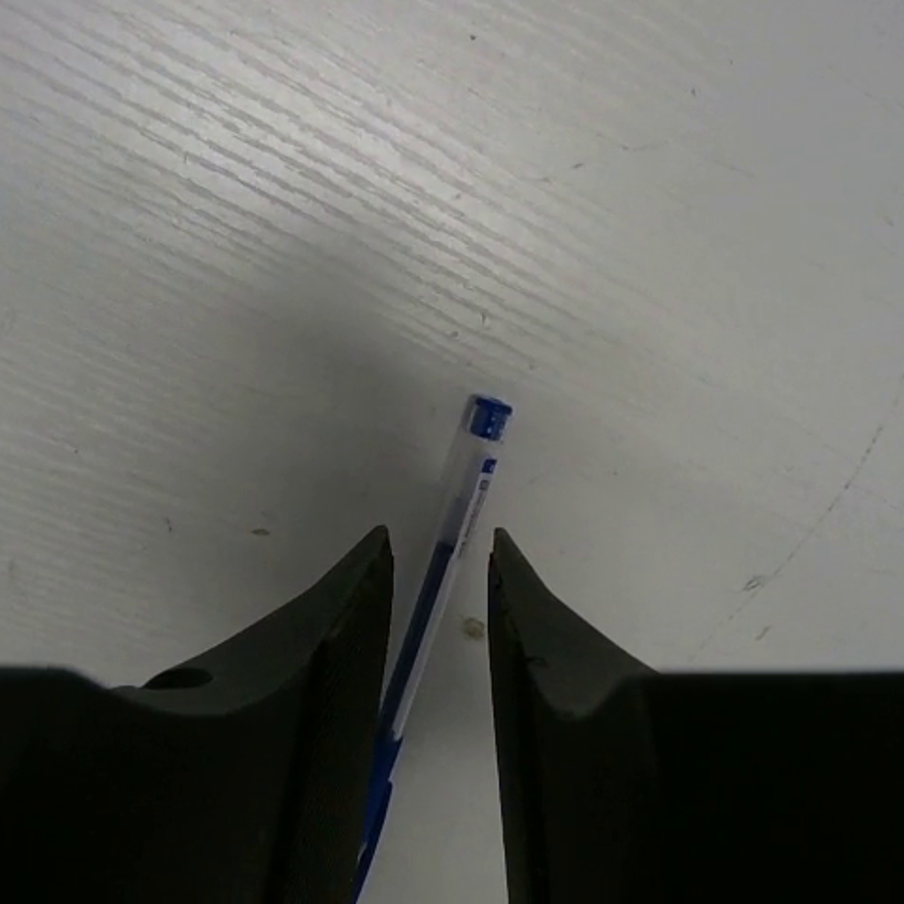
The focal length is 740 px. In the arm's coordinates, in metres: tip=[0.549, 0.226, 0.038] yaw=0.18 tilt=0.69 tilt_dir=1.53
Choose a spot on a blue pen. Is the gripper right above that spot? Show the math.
Blue pen: pixel (471, 466)
Going straight down, the gripper lands at: (426, 516)
Error right in the picture ≈ 0.010 m
Error up in the picture ≈ 0.011 m
Picture right, in the arm's axes = (cos(yaw), sin(yaw)) = (cos(0.18), sin(0.18)) = (0.984, 0.179)
Picture up, in the arm's axes = (-sin(yaw), cos(yaw)) = (-0.179, 0.984)
Move = error right × picture right + error up × picture up = 0.010 × (0.984, 0.179) + 0.011 × (-0.179, 0.984) = (0.008, 0.013) m
New position = tip + move = (0.549, 0.226) + (0.008, 0.013) = (0.557, 0.239) m
Length of the move = √(0.008² + 0.013²) = 0.015 m
Lined up (within 0.02 m)? 0.015 < 0.02, so yes
